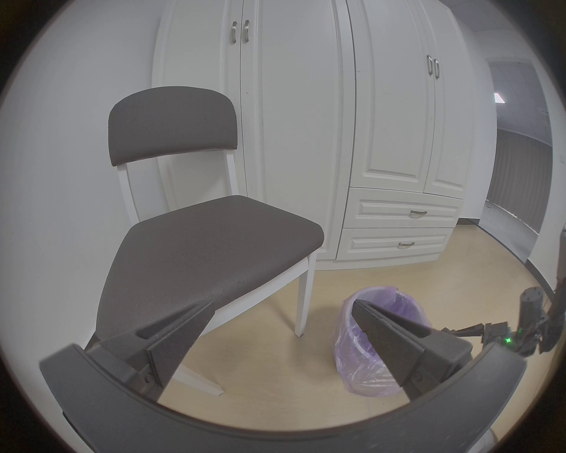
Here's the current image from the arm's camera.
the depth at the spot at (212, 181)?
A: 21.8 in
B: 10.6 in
A
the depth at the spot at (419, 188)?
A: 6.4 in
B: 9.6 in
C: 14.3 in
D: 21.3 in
D
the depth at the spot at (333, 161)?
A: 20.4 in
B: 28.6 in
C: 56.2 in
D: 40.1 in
A
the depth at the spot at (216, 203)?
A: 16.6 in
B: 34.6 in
A
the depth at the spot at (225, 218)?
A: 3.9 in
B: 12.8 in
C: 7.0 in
B
